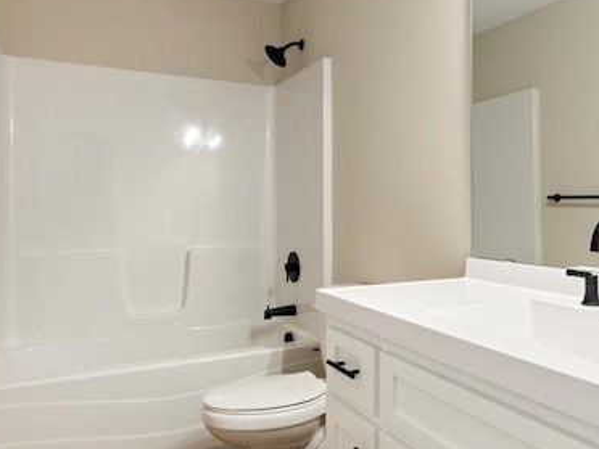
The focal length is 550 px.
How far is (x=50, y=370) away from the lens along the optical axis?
302cm

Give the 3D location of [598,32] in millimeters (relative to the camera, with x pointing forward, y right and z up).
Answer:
(1366, 792, 508)

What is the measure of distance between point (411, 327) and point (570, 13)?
1020mm

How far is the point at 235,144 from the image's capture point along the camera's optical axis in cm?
349

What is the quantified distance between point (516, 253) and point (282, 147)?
2.04 meters

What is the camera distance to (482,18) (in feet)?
5.63

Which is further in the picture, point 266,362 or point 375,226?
point 266,362

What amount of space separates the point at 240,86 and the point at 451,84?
188 cm

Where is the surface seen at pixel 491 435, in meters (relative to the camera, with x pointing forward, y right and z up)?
(0.90, 0.32, -0.35)

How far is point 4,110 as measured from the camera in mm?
3008

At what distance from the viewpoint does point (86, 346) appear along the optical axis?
123 inches

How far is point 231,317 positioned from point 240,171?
2.95 feet

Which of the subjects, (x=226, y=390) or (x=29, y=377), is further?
(x=29, y=377)

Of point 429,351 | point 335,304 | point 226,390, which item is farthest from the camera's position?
point 226,390

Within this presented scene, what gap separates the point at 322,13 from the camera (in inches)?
113

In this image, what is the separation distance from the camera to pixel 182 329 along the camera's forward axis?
3334 mm

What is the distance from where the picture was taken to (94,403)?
251cm

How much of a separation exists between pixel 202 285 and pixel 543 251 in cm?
228

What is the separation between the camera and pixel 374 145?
2.37 metres

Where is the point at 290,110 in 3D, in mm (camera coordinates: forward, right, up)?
(3267, -42, 675)

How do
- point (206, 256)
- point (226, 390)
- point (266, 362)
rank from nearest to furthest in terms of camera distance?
point (226, 390) < point (266, 362) < point (206, 256)

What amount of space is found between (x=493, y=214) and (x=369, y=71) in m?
0.99

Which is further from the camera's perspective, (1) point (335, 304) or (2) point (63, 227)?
(2) point (63, 227)
